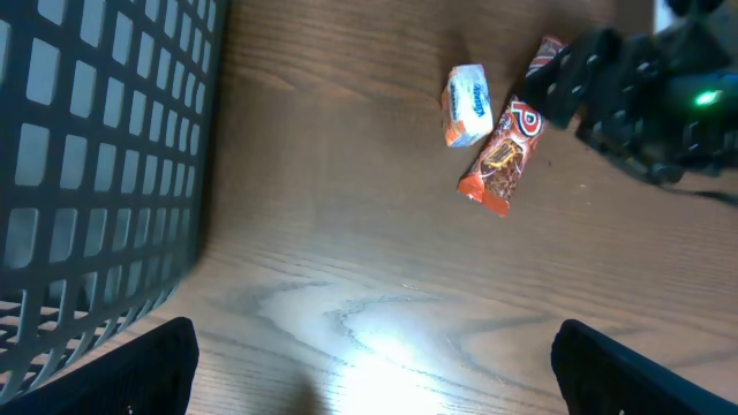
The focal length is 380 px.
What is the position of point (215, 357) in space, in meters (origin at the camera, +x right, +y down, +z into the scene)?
(-0.156, 0.149, 0.371)

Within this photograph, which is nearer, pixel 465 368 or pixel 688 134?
pixel 688 134

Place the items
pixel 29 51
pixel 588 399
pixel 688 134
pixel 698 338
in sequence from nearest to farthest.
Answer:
pixel 588 399, pixel 29 51, pixel 688 134, pixel 698 338

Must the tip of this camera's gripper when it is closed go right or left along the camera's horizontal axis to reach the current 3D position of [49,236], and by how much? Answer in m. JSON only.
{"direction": "left", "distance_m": 0.149}

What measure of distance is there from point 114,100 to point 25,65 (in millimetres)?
56

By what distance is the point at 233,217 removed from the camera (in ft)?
1.222

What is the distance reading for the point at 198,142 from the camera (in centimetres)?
33.5

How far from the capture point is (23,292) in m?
0.163

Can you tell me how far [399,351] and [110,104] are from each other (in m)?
0.305

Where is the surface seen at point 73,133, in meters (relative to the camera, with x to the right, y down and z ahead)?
(-0.144, -0.036, 0.179)

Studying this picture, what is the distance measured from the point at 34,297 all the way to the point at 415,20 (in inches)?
14.22

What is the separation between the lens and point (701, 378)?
35.1cm

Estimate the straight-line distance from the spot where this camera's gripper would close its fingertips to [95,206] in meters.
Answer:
0.185

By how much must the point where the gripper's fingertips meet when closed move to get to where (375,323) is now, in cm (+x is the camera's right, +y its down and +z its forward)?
(0.5, 7.8, 27.0)

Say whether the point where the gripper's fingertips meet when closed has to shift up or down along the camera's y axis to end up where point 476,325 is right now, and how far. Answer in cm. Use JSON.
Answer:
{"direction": "down", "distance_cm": 8.0}

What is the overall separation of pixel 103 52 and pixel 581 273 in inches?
15.96

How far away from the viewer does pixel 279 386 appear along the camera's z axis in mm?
368

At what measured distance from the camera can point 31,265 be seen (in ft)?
0.539

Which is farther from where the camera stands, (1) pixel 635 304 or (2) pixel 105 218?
(1) pixel 635 304

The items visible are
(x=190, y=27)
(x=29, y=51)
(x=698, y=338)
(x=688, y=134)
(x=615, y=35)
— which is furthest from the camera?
(x=698, y=338)

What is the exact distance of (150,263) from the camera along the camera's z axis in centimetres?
27.2

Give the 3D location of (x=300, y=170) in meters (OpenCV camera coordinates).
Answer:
(-0.070, -0.038, 0.371)

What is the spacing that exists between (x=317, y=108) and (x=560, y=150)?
0.790 feet

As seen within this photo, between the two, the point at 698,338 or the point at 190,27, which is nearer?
the point at 190,27

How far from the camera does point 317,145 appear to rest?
37.0 centimetres

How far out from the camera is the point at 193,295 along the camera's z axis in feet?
1.223

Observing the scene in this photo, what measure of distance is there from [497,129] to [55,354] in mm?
353
